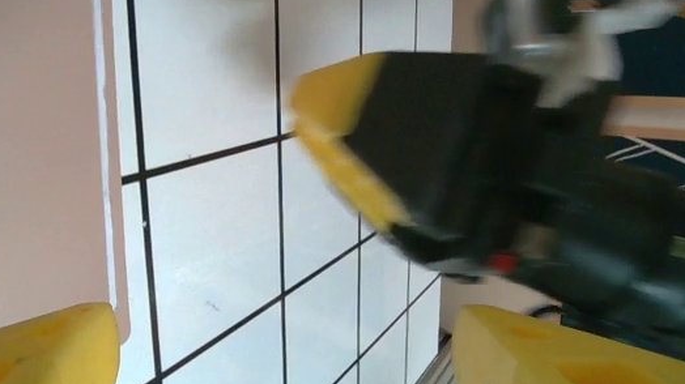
The alignment correction needed for the white paper files seen at <103, 88> in the gripper's own frame is 0.071 meters left and 0.000 meters up.
The distance from the camera to the white paper files seen at <103, 88> comes out to 0.205 meters.
